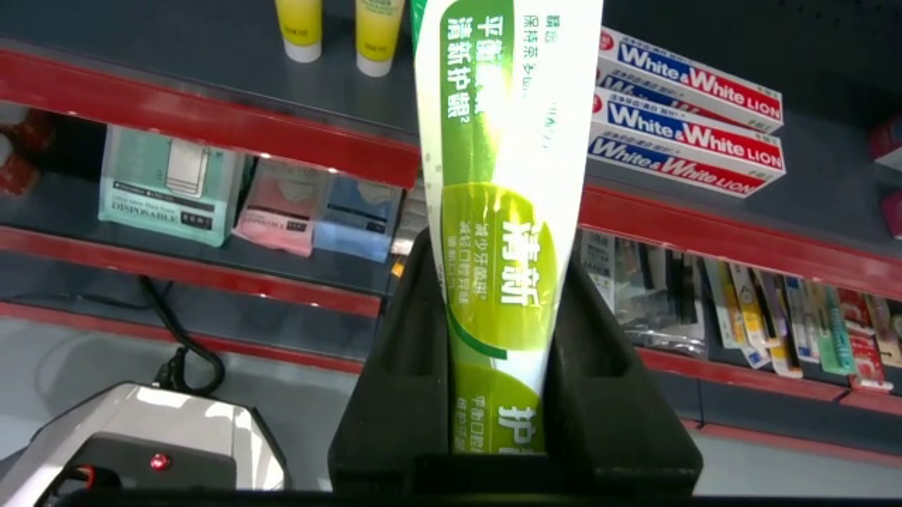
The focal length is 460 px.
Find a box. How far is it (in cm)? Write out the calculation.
Position in the image: (650, 138)
Endpoints: (677, 179), (694, 115)
Size in the image = √((694 − 677)² + (179 − 115)²) = 66 px
Real size ≈ 5.2 cm
Distance from the camera = focal length × real size / size in the image = 460 × 5.2 / 66 = 36.2 cm
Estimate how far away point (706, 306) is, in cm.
83.7
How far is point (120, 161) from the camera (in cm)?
66.8
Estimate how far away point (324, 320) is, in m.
1.123
